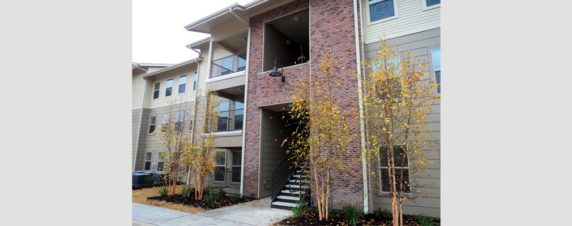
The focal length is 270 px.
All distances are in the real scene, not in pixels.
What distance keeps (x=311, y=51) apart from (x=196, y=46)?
8.94 m

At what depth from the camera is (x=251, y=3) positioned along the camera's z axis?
37.4ft

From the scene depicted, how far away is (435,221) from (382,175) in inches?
69.9

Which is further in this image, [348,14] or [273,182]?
[273,182]

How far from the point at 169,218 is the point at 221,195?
300 centimetres

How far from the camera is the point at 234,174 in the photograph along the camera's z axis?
13.7m

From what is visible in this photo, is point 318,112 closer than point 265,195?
Yes

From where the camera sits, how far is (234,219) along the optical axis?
24.9ft

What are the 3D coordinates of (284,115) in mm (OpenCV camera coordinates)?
(-88, 113, 11906)

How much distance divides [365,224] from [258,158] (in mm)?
5144

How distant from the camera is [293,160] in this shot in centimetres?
1184

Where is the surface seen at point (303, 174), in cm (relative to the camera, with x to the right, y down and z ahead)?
(62, 212, 930)

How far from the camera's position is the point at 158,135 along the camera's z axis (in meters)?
17.5

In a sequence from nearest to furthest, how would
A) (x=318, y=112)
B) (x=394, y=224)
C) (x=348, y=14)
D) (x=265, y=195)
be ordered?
(x=394, y=224)
(x=318, y=112)
(x=348, y=14)
(x=265, y=195)

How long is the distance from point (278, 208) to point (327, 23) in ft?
22.1

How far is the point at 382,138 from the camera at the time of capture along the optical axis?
7.85 m

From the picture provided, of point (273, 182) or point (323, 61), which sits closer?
point (323, 61)

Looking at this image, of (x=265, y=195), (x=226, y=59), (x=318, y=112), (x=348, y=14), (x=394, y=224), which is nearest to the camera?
(x=394, y=224)

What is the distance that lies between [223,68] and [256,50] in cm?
350

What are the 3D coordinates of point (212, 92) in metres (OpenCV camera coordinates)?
(-3.36, -0.92, 12.31)

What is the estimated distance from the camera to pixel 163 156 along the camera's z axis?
12.6m

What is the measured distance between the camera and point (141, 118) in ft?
62.2

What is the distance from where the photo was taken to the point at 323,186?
7.44m
